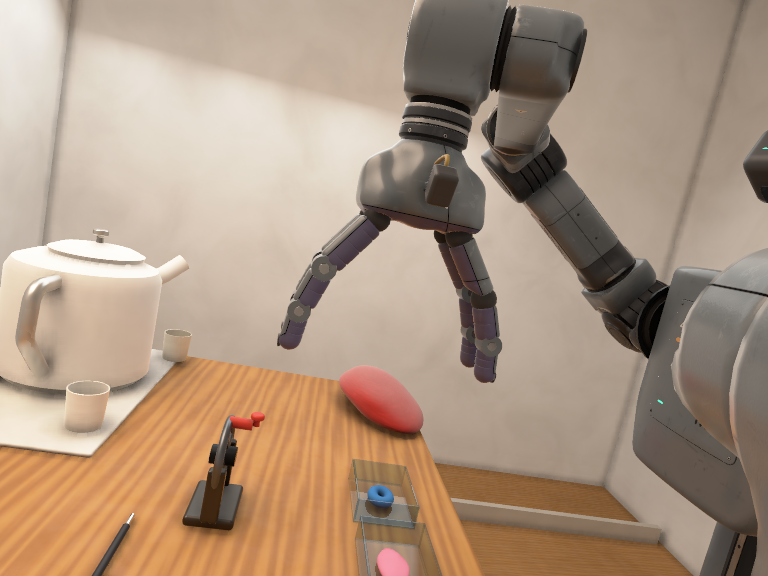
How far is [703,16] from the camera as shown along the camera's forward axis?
252.2cm

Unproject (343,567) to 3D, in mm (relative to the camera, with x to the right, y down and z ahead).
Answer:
(-55, 377, 687)

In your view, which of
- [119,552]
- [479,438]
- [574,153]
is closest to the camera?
[119,552]

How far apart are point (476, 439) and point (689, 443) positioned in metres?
2.157

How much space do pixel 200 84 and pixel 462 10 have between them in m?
2.206

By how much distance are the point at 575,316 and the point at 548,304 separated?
6.62 inches

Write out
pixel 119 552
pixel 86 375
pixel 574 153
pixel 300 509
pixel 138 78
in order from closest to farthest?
pixel 119 552 < pixel 300 509 < pixel 86 375 < pixel 138 78 < pixel 574 153

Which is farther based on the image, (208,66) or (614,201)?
(614,201)

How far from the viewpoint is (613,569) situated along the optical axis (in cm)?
210.9

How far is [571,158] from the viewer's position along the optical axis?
255.4cm

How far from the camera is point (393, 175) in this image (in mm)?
413

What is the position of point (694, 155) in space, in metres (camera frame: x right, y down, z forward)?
(1.606, -0.685, 2.633)

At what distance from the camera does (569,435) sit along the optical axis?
2802 mm

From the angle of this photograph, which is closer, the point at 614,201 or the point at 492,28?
the point at 492,28

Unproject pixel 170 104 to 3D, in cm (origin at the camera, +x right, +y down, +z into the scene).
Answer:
(-95.8, -82.3, 228.4)

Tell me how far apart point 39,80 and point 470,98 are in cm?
230.0

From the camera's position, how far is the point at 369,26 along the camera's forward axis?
7.663ft

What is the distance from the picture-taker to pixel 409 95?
0.429 meters

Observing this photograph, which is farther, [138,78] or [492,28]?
[138,78]

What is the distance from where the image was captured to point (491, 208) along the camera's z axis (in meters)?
2.543

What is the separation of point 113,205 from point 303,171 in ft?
2.870

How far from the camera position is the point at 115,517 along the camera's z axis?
689mm

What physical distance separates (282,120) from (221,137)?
28.9 centimetres
